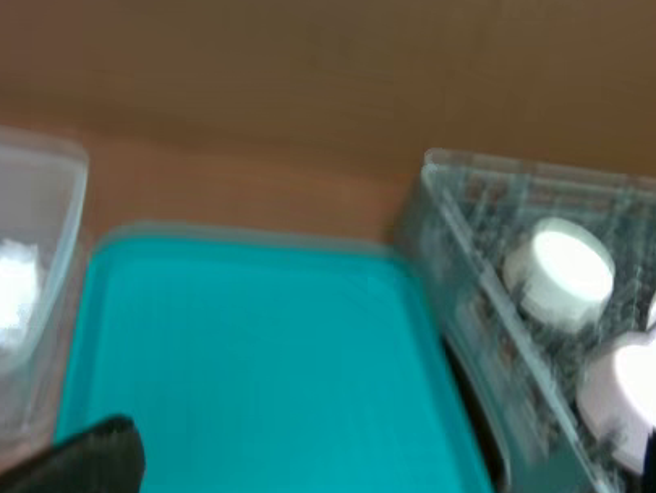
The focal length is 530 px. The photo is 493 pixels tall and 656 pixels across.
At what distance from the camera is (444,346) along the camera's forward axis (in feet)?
1.611

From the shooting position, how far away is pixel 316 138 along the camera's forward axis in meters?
0.654

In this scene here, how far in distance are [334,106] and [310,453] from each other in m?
0.395

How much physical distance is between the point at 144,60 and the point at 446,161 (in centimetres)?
32.7

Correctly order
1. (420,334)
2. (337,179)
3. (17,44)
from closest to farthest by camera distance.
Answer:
(420,334)
(17,44)
(337,179)

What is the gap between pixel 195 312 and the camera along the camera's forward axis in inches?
18.16

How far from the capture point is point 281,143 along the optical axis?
0.654 m

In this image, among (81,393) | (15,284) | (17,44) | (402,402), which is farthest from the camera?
(17,44)

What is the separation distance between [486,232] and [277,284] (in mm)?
251

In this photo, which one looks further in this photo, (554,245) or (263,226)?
(263,226)

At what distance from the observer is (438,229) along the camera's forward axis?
0.525 m

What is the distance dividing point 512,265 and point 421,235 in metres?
0.101

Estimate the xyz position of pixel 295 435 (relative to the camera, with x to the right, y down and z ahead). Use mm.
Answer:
(-24, 143, 402)

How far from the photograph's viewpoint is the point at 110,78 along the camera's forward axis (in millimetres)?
577

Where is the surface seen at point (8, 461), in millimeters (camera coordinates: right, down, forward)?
(-196, 133, 348)

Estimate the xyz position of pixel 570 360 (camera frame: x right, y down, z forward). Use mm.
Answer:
(247, 116, 506)

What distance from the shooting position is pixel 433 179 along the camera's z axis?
1.771ft

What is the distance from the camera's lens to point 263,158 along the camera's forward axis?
25.62 inches

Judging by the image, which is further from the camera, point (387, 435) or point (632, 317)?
point (632, 317)

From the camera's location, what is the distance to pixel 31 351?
15.04 inches

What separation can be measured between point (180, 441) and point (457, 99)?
48.8 centimetres

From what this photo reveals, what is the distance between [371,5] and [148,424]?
0.444 meters
